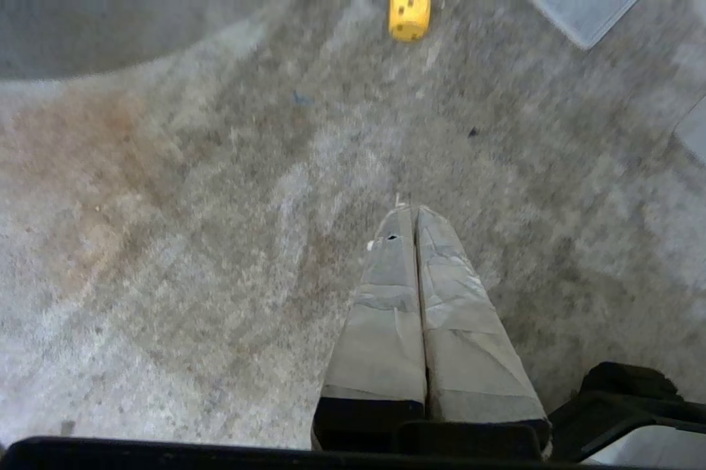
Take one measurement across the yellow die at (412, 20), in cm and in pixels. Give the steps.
Real size ≈ 5.0 cm
Endpoints: (389, 20), (429, 20)
Apparent size = 429 - 389 = 40 px
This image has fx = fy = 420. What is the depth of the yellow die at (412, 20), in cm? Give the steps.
Depth = focal length * real size / apparent size = 420 * 5.0 / 40 = 52.5 cm
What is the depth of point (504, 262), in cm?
57.1
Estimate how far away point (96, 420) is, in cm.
55.8
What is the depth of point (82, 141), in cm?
55.8
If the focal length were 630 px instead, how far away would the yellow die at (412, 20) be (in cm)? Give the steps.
Depth = focal length * real size / apparent size = 630 * 5.0 / 40 = 78.8 cm
